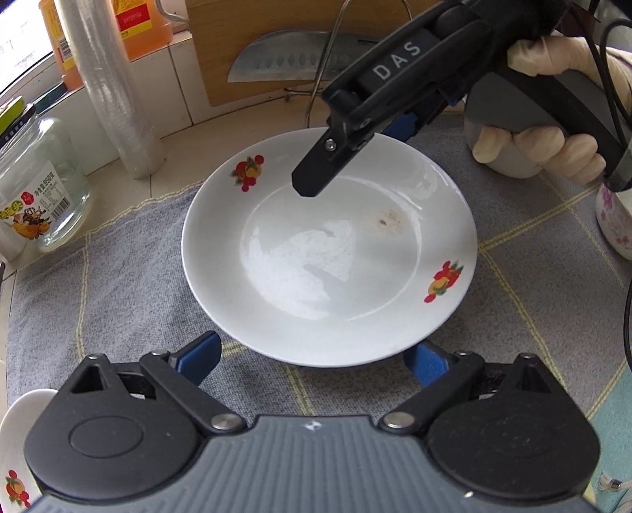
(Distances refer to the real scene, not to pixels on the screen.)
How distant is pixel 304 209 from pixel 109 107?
0.205 metres

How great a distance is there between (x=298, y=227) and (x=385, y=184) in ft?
0.243

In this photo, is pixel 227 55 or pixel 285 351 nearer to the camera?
pixel 285 351

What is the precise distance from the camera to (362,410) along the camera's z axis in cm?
14.2

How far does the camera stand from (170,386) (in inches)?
2.88

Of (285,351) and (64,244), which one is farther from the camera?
(64,244)

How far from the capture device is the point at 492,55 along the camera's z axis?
0.090 meters

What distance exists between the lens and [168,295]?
177 millimetres

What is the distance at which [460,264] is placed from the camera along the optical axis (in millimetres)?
154

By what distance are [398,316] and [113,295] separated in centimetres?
19.8

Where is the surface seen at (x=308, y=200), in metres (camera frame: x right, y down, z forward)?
(-0.003, -0.049, 0.215)

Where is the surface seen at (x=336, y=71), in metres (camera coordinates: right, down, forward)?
(0.022, -0.180, 0.228)

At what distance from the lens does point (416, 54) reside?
8.0 centimetres

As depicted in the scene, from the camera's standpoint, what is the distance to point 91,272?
0.196 metres

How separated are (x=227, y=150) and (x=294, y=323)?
0.644 ft

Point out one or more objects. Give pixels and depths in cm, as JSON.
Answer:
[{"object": "white plate", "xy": [330, 252], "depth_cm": 19.2}, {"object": "grey checked cloth", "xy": [118, 284], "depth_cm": 18.8}]

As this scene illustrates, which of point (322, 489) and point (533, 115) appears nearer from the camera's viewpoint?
point (322, 489)

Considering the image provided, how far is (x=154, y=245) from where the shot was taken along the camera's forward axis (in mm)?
205
